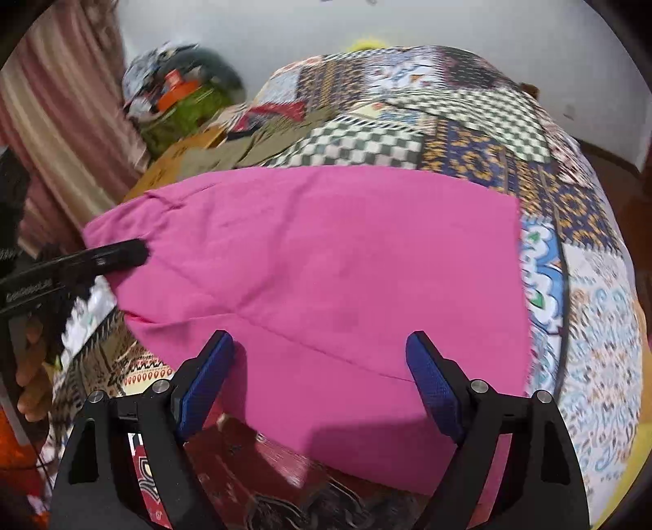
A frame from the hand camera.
Between point column 451, row 321 and the patchwork bedspread at column 481, row 135, the object deeper in the scene is the patchwork bedspread at column 481, row 135.
In the depth comparison of point column 396, row 263 and point column 208, row 356, the closer one is point column 208, row 356.
Point column 135, row 244 has a depth from the camera of 6 in.
Point column 366, row 147 is at a depth of 10 in.
The camera is separated from point column 219, row 109 by 53 in.
